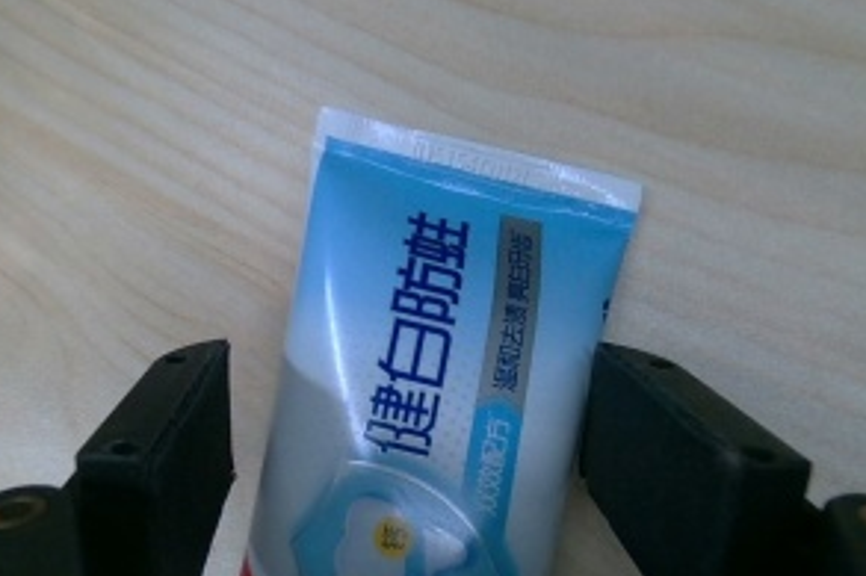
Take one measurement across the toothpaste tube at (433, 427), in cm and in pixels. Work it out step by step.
Real size ≈ 4.5 cm
Edges: (279, 399), (572, 452)
Size in pixels = √((572 - 279)² + (452 - 399)²) = 298 px
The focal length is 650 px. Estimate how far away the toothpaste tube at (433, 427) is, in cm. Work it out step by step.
Distance from the camera = focal length × real size / size in pixels = 650 × 4.5 / 298 = 9.8 cm
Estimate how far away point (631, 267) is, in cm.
11.6
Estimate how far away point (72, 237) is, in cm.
13.4
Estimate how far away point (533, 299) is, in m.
0.105
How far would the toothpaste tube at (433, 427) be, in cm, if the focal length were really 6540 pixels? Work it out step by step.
Distance from the camera = focal length × real size / size in pixels = 6540 × 4.5 / 298 = 98.8 cm
